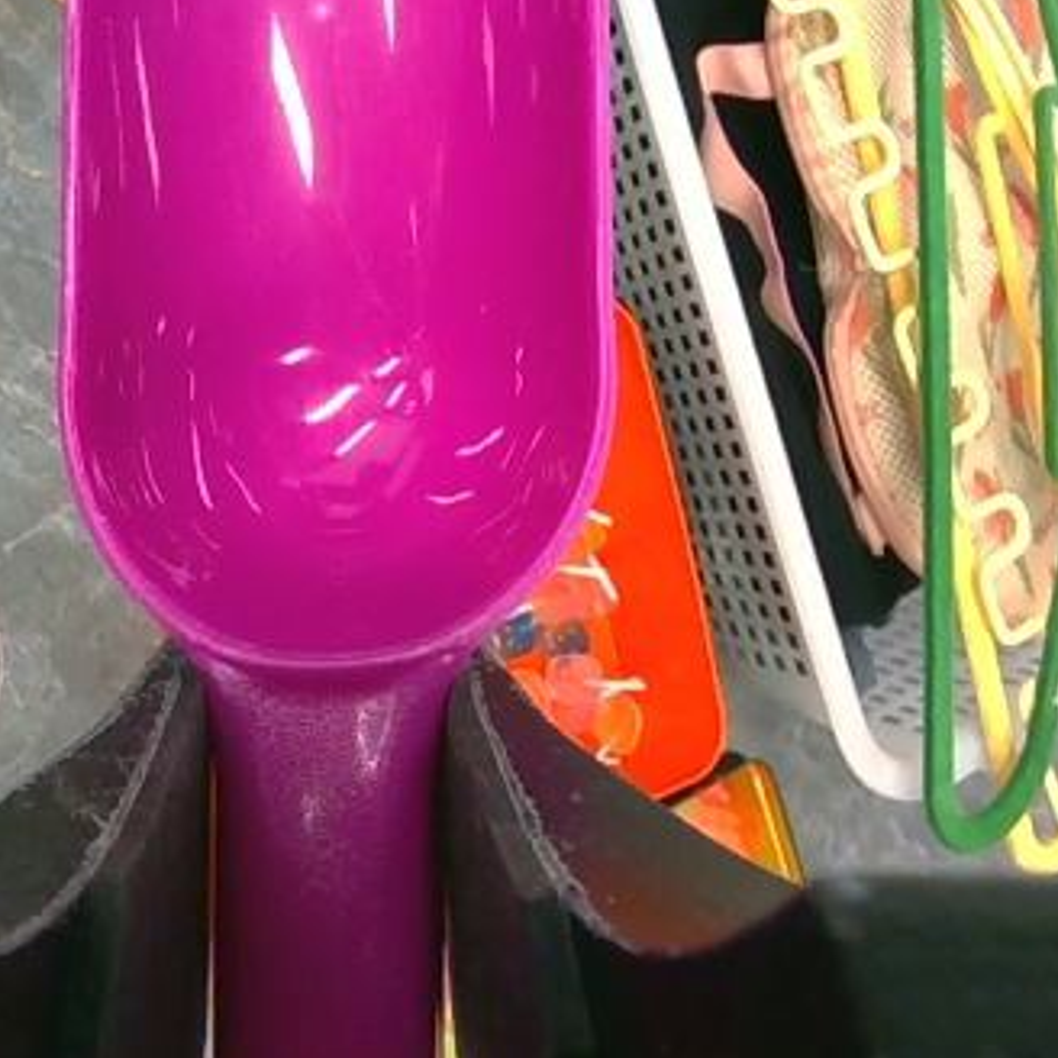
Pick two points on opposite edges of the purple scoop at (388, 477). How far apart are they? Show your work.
True size ≈ 5.3 cm
Endpoints: (72, 477), (595, 477)
Size in the image = 595 − 72 = 523 px
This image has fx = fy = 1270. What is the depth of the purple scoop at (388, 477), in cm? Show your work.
Distance from the camera = focal length × true size ÷ size in the image = 1270 × 5.3 ÷ 523 = 12.9 cm
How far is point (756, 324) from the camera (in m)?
0.46
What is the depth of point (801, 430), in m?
0.47
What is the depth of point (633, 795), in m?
0.09
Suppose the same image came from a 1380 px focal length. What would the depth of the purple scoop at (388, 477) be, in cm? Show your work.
Distance from the camera = focal length × true size ÷ size in the image = 1380 × 5.3 ÷ 523 = 14.0 cm
